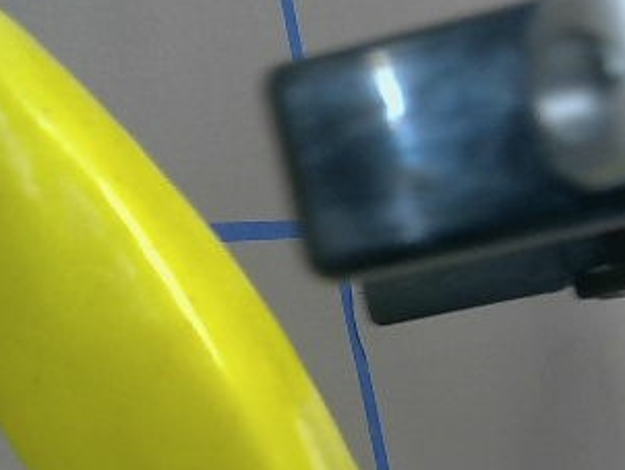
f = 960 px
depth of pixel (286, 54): 55 cm.
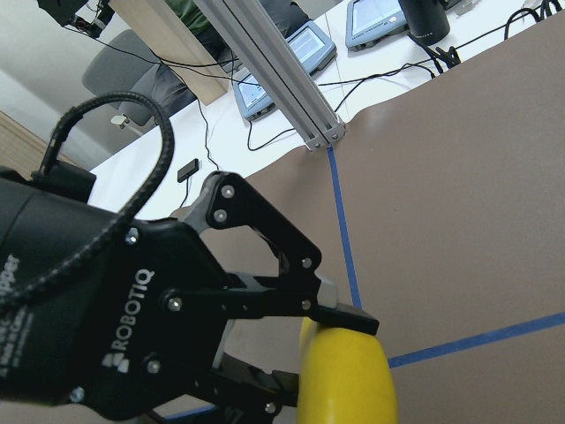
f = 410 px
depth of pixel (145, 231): 16 cm.
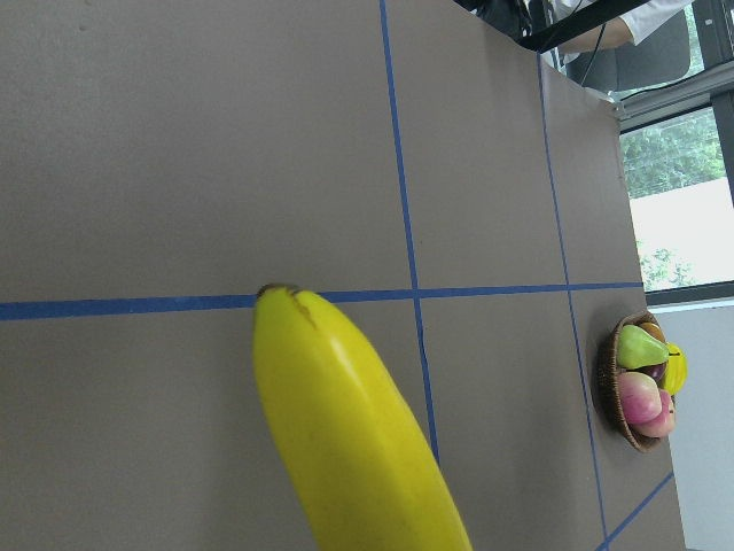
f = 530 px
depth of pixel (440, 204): 63 cm.
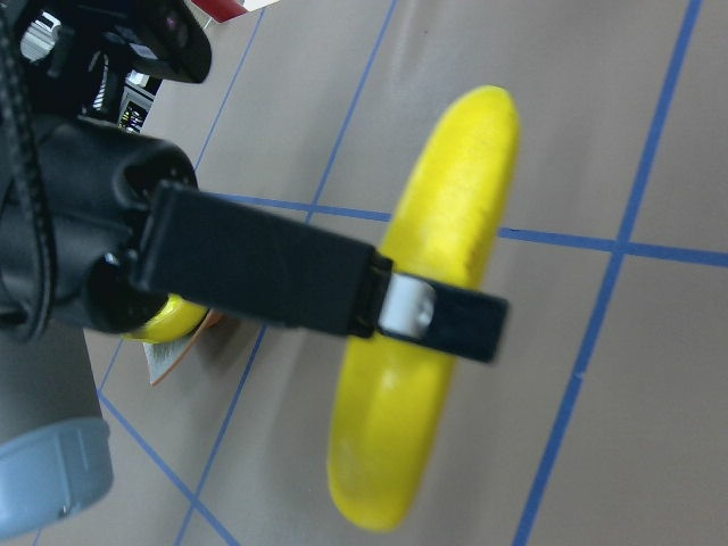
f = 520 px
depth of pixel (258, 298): 14 cm.
